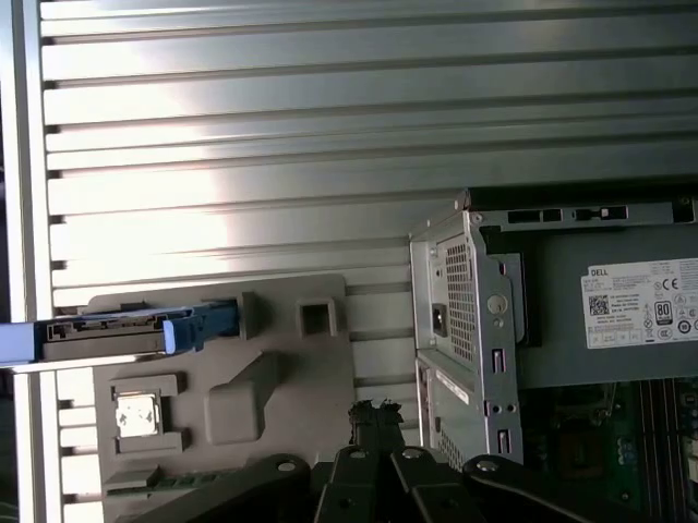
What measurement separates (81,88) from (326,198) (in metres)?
0.235

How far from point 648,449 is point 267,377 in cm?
31.9

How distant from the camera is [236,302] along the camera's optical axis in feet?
1.084

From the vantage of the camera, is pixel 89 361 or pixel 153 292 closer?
pixel 89 361

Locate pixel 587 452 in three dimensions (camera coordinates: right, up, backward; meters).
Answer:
(0.198, -0.154, -0.354)

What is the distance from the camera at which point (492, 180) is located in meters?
0.378

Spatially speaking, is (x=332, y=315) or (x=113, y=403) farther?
(x=113, y=403)

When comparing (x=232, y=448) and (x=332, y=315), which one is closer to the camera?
(x=332, y=315)

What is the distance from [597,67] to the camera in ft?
1.261

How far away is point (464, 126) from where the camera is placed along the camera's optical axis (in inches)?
14.93

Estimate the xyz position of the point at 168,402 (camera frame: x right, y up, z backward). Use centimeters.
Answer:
(-15.0, -11.3, -35.8)

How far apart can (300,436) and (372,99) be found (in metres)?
0.296

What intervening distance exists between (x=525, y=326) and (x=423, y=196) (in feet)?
0.634

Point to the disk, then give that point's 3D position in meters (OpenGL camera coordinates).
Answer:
(110,332), at (-0.120, -0.033, -0.216)

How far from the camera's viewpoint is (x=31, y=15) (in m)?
0.373

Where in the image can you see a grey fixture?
(278, 376)

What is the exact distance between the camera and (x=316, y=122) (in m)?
0.376

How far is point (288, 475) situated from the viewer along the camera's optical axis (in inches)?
3.99

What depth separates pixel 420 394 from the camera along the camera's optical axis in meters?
0.354
